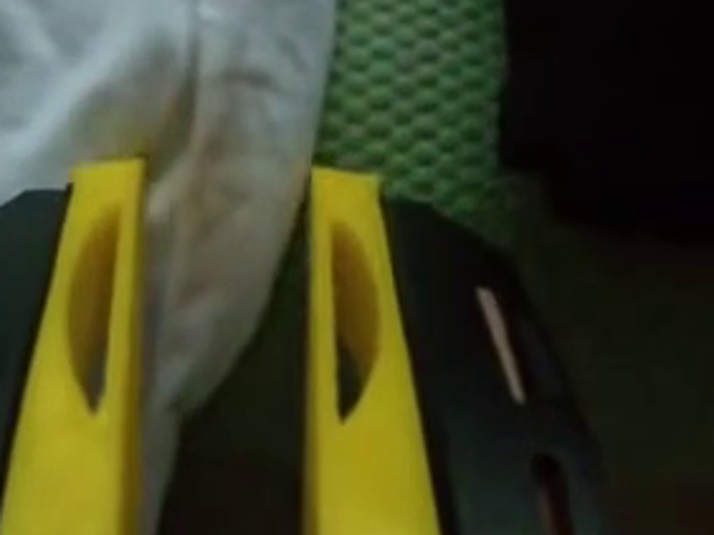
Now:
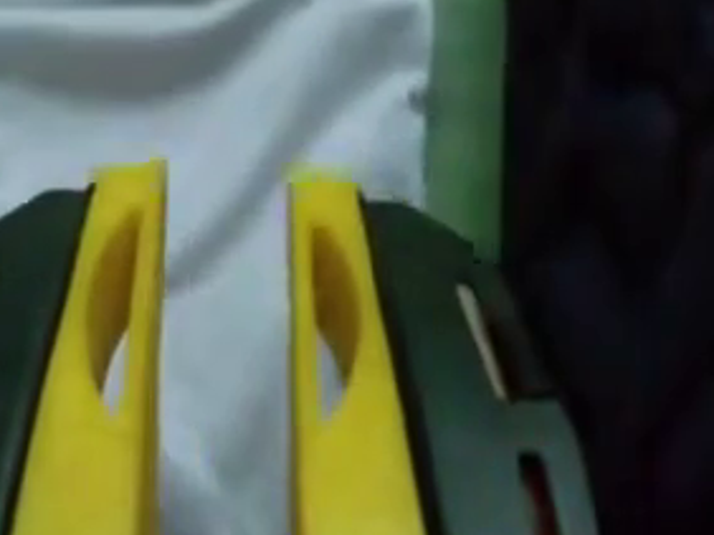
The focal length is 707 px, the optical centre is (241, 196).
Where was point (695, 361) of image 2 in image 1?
out of view
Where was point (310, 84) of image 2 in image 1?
out of view
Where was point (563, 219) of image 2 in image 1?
out of view
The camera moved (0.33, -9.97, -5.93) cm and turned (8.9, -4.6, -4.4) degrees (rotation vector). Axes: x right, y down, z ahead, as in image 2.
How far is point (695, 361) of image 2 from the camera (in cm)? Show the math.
In image 1: out of view, so can't triangulate
Estimated depth ≈ 14.1 cm
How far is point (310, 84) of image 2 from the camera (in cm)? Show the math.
In image 1: out of view, so can't triangulate
Estimated depth ≈ 28.7 cm
